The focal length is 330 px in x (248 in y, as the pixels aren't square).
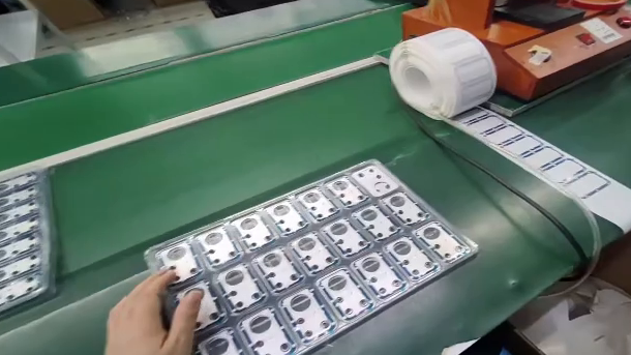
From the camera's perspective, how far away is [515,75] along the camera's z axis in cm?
48.3

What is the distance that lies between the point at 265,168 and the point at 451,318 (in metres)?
0.386

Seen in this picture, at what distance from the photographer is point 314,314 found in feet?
1.136

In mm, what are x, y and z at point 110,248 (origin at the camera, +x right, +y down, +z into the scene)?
(-262, 127, 521)

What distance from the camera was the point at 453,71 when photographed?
451mm

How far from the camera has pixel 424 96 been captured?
1.733 feet

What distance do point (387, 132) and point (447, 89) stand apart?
133mm

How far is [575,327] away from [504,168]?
561 mm

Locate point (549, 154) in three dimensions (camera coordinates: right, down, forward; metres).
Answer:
(0.354, -0.049, 0.435)

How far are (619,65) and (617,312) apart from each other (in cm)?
73.0

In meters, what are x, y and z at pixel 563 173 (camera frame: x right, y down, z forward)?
(0.354, -0.010, 0.405)

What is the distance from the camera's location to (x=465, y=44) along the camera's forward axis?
454mm

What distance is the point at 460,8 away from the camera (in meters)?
0.535

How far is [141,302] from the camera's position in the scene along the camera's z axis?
0.355 meters

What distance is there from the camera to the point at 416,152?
50.2cm

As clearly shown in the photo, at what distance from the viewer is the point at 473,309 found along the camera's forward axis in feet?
1.025
